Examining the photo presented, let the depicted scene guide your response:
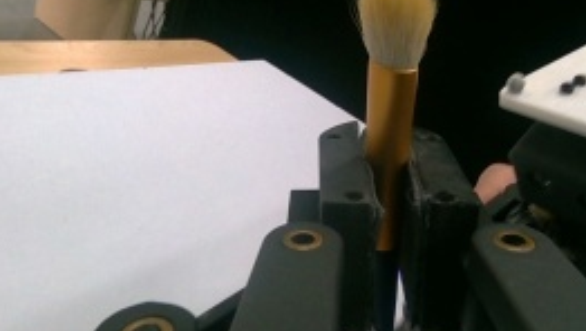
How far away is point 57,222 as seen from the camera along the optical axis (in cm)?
28.4

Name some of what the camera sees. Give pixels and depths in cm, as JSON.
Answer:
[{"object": "makeup brush", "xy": [392, 95], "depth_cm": 8.9}]

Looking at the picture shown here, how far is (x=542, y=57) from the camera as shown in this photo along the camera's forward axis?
3.186ft

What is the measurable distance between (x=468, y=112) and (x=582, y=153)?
987mm

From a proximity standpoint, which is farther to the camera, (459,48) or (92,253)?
(459,48)

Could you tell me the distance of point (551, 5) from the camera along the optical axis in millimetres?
941

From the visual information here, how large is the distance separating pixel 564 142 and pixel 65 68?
454 mm

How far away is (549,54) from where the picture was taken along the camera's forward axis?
0.962 metres

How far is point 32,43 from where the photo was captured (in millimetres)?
500

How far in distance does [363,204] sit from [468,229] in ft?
0.059

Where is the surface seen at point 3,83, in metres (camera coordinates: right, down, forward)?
(-0.219, -0.062, 0.384)

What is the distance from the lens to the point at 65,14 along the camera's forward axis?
205.9 cm

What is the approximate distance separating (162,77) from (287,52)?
2.993 ft

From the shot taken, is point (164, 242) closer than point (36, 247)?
No

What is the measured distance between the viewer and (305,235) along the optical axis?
76 mm

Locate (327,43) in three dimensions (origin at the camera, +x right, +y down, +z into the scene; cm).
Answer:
(9.5, -32.3, 128.2)

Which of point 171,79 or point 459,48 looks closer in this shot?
point 171,79

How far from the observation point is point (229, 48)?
149.4 centimetres
